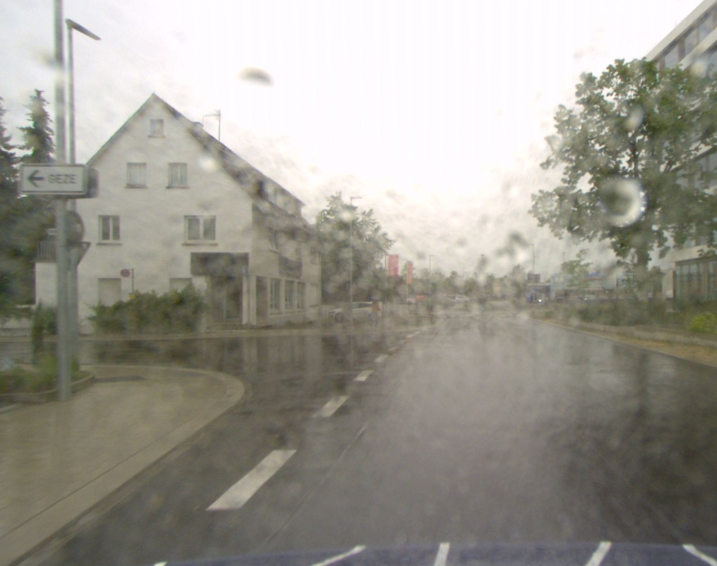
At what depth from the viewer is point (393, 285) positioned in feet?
166

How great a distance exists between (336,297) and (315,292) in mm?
12296

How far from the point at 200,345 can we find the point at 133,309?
3.44 m

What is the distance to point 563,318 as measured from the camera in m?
35.0

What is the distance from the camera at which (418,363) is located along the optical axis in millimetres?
12880

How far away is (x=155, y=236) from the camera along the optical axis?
26.4 metres

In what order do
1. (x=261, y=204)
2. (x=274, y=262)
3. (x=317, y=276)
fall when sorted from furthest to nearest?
(x=317, y=276) > (x=274, y=262) > (x=261, y=204)

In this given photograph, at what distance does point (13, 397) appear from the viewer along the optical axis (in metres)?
8.40

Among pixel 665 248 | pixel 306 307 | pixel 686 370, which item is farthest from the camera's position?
pixel 306 307

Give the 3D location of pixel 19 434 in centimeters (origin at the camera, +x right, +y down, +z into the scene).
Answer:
(-412, 192, 678)

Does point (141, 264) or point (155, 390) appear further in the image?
point (141, 264)

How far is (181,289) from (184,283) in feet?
1.28

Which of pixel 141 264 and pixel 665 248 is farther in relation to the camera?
pixel 141 264

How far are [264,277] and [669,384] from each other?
73.0 feet

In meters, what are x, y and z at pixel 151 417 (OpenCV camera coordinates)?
(-2.93, 2.00, 7.60)

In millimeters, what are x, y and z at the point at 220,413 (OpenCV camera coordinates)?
(-2064, 2064, 7880)

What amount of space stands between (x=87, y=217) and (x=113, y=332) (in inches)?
234

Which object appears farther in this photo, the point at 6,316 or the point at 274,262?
the point at 274,262

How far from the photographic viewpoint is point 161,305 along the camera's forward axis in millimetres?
26076

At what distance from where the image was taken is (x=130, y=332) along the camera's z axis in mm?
25827

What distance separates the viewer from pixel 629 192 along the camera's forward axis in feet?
76.1

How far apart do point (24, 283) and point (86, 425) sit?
88.5 feet

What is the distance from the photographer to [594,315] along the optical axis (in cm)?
2701
